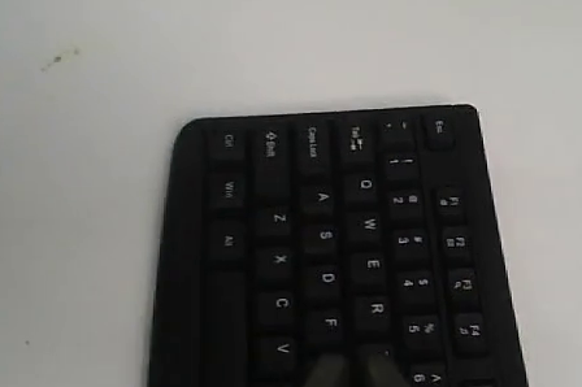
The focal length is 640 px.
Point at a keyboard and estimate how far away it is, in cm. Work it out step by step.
Location: (334, 231)
Opposite edges: (153, 315), (511, 306)
Size in pixels = √((511 − 153)² + (315 − 306)²) = 358 px
Actual size ≈ 14.4 cm
Depth = focal length × actual size ÷ size in pixels = 640 × 14.4 ÷ 358 = 25.7 cm
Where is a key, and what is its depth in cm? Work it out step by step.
Location: (469, 326)
Opposite edges: (469, 313), (469, 355)
Size in pixels = 355 − 313 = 42 px
Actual size ≈ 1.6 cm
Depth = focal length × actual size ÷ size in pixels = 640 × 1.6 ÷ 42 = 24.4 cm
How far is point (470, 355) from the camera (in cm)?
24.6
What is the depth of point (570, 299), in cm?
27.9
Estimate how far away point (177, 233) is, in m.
0.271
